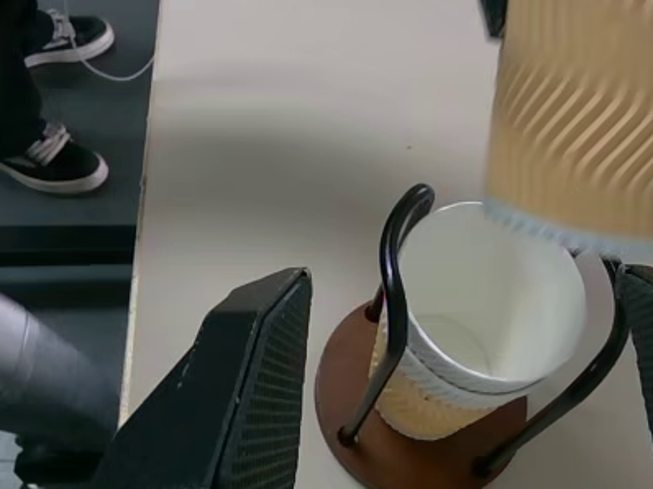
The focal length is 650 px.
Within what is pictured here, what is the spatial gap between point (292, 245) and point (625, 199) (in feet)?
0.765

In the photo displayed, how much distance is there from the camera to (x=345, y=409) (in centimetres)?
30.8

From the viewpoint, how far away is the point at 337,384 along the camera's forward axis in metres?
0.314

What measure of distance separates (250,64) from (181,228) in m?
0.132

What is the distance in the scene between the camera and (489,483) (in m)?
0.301

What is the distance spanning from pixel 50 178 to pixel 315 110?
0.946m

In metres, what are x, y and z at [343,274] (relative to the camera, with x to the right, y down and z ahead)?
(0.010, 0.016, 0.353)

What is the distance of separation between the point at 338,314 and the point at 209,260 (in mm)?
73

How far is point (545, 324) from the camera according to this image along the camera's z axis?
0.821ft

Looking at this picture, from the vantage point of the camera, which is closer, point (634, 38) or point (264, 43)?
point (634, 38)

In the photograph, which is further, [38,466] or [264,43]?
[38,466]

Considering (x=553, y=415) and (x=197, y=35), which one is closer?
(x=553, y=415)

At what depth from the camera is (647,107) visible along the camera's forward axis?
0.437 ft

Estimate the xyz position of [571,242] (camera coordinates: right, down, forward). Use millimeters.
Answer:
(59, -1, 152)

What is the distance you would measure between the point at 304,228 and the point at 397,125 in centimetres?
10.3

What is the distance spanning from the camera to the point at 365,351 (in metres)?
0.324

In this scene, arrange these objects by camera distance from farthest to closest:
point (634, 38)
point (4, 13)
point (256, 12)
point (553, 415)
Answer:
point (4, 13), point (256, 12), point (553, 415), point (634, 38)

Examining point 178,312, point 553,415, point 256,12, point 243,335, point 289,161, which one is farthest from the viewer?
point 256,12

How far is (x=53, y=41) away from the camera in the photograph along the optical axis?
1.368m

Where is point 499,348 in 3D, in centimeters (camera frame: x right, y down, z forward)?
(7.5, 4.5, 27.5)

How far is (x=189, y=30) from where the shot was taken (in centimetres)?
43.3

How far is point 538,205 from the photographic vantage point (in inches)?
6.07

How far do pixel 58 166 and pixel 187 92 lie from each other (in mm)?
916
